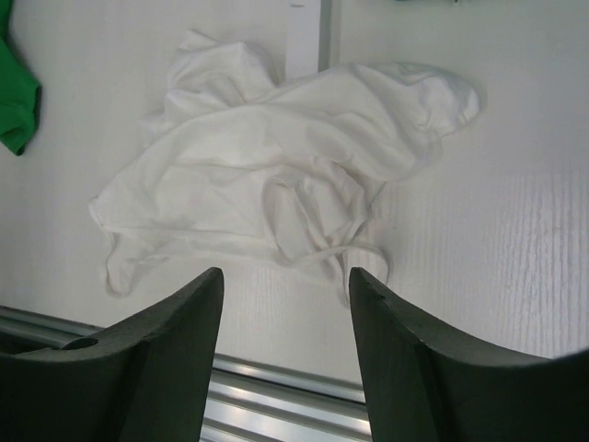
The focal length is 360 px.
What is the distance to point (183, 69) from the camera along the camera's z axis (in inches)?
13.48

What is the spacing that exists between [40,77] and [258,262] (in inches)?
15.12

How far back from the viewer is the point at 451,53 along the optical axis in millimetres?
261

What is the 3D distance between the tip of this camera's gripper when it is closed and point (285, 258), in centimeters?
17.0

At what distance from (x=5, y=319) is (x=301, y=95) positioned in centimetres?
52.3

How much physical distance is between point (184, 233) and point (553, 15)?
0.34m

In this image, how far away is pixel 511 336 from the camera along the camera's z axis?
0.25 m

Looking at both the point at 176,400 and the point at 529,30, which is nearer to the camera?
the point at 176,400

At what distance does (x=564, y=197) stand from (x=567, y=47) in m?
0.10

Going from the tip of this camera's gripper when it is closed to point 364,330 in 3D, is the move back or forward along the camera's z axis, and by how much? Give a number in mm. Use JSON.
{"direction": "back", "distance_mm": 29}

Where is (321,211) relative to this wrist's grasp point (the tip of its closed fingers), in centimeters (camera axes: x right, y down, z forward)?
(2.5, -3.0, 12.9)

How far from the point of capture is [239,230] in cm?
33.1

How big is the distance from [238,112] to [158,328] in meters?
0.23

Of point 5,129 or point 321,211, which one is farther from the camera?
point 5,129

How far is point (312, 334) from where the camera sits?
1.034 ft

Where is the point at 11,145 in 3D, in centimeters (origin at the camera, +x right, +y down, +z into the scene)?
(-37.0, -10.3, 46.6)

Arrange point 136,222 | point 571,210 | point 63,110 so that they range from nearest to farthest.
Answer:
point 571,210
point 136,222
point 63,110

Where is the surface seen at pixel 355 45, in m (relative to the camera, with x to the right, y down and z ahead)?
(0.049, -0.144, 0.289)

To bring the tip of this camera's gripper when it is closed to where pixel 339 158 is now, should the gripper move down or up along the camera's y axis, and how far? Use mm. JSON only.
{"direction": "up", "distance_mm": 69}

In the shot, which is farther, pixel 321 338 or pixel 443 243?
pixel 321 338

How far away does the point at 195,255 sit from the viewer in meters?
0.36

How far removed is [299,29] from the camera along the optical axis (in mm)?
290

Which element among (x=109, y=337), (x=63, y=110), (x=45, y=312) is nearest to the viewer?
(x=109, y=337)

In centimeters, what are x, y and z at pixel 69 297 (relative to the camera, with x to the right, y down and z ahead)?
(-28.0, 9.2, 44.5)

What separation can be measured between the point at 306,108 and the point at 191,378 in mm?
212

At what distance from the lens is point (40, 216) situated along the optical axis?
46.3 centimetres

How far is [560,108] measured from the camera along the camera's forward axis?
0.776ft
